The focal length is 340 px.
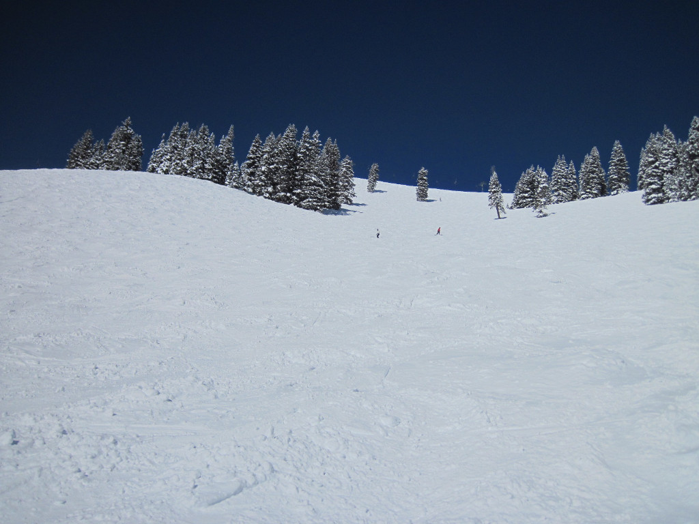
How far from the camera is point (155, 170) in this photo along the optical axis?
60438 mm

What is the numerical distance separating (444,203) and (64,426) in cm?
7634

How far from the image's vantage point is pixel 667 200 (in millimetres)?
41125

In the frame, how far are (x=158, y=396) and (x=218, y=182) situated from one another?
172ft

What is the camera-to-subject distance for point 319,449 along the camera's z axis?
6.11 meters

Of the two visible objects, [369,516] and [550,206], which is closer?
[369,516]

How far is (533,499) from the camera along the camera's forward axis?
4973mm

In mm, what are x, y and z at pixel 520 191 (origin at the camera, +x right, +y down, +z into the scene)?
(32867, -13580, 66250)

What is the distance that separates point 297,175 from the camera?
152 ft

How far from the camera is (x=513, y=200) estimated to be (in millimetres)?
69250

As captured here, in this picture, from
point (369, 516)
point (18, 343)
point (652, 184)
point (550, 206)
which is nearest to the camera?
point (369, 516)

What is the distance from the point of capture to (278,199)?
4516cm

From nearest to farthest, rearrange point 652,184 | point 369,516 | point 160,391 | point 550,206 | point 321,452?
point 369,516, point 321,452, point 160,391, point 652,184, point 550,206

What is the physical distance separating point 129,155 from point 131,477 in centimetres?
6725

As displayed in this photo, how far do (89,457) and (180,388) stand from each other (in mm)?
2346

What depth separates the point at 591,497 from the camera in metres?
4.96

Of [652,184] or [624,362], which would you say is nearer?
[624,362]

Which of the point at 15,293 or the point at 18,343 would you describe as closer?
the point at 18,343

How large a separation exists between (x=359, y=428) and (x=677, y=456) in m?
5.20

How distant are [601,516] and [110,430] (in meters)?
7.95

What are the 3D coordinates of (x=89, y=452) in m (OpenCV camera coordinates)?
(-4.30, 3.15, 5.69)

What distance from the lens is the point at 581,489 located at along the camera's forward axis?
5102 mm

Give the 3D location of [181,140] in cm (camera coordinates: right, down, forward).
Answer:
(-2835, -2061, 5831)
